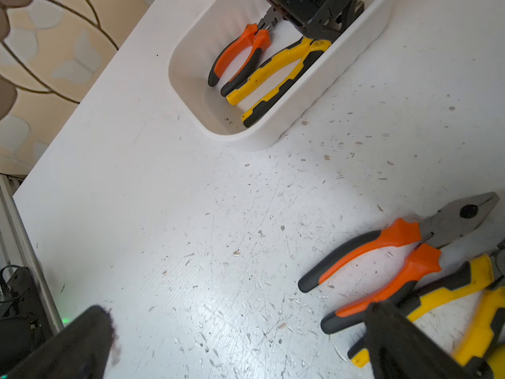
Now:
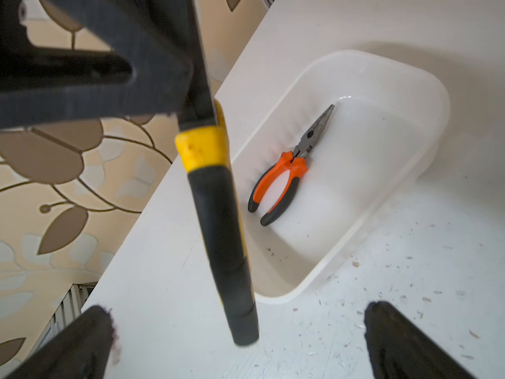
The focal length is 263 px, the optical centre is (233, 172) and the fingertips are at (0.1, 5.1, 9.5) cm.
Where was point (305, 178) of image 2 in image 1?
[267, 52]
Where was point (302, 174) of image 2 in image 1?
[265, 47]
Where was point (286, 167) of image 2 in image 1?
[250, 39]
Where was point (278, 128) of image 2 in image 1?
out of view
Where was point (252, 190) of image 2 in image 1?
[213, 63]
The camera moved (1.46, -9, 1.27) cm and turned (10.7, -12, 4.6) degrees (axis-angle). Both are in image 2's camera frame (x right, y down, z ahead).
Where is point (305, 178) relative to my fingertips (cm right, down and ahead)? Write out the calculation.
Same point in image 1: (267, 52)
Lens distortion: small, but non-square pixels can throw off triangulation
Depth by eye ≈ 31.9 cm
Right of the camera = (x − centre x) × depth ÷ focal length = (305 − 233) × 31.9 ÷ 263 = 8.7 cm
Down from the camera = (y − centre y) × depth ÷ focal length = (178 − 172) × 31.9 ÷ 263 = 0.7 cm
From the fingertips = (right, down, depth) − fingertips = (8.7, 0.7, 31.9) − (0.1, 5.1, 9.5) = (8.6, -4.4, 22.4) cm
Would the fingertips close on that exact spot? no
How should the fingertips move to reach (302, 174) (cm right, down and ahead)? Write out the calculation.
Same point in image 1: (265, 47)
Lens distortion: small, but non-square pixels can throw off triangulation
Depth by eye ≈ 32.1 cm
Right of the camera = (x − centre x) × depth ÷ focal length = (302 − 233) × 32.1 ÷ 263 = 8.4 cm
Down from the camera = (y − centre y) × depth ÷ focal length = (174 − 172) × 32.1 ÷ 263 = 0.2 cm
From the fingertips = (right, down, depth) − fingertips = (8.4, 0.2, 32.1) − (0.1, 5.1, 9.5) = (8.3, -4.9, 22.6) cm
Would the fingertips close on that exact spot? no
